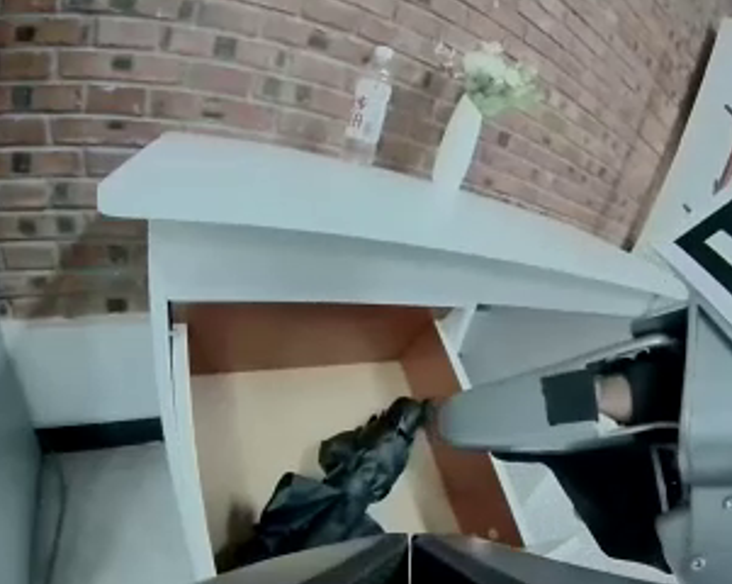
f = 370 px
**Question:** What's the distance from my viewpoint to the umbrella, in cm? Number only.
**Answer:** 30.0

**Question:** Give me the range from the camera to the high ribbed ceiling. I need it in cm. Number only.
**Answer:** High ribbed ceiling not found

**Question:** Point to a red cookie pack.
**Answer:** Not found

